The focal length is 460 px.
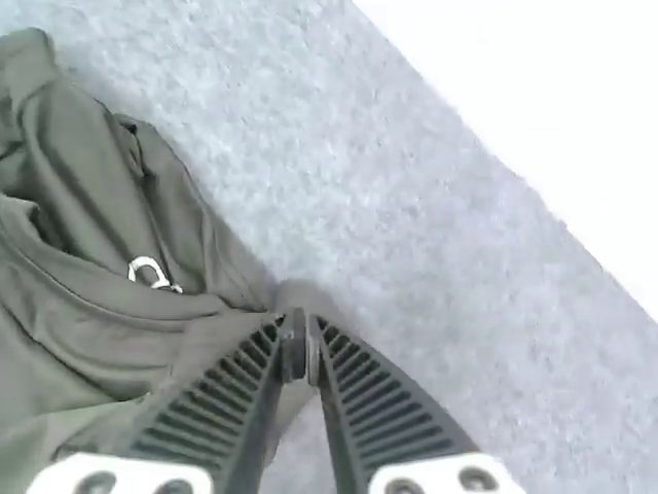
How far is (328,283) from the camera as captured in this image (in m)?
0.32

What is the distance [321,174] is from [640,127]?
0.22 m

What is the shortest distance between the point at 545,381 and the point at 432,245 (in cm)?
14.8

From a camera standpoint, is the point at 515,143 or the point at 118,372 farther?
the point at 515,143

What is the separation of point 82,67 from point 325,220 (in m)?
0.18

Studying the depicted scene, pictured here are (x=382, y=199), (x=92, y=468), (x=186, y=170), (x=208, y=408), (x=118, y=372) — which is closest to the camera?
(x=92, y=468)

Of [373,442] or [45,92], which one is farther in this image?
[45,92]

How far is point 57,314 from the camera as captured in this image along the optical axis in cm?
24.7

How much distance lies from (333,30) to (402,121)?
0.277 feet

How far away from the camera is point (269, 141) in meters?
0.32

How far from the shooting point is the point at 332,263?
1.065 ft

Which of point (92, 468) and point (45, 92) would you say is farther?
point (45, 92)

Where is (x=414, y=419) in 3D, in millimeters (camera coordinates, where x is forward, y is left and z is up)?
(91, -15, -34)

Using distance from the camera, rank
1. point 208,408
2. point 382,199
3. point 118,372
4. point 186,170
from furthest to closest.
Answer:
1. point 382,199
2. point 186,170
3. point 118,372
4. point 208,408

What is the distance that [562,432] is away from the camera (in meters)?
0.38

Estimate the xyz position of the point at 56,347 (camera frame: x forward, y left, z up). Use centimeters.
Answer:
(24.6, 15.0, -5.3)

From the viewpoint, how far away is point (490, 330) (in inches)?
14.35

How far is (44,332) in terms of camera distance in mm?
245

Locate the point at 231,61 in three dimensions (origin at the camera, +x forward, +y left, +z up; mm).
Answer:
(316, 73, 126)

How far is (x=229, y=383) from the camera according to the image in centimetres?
10.0

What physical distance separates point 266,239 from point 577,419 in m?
0.30

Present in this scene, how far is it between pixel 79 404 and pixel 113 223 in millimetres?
99

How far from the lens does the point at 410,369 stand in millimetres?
336
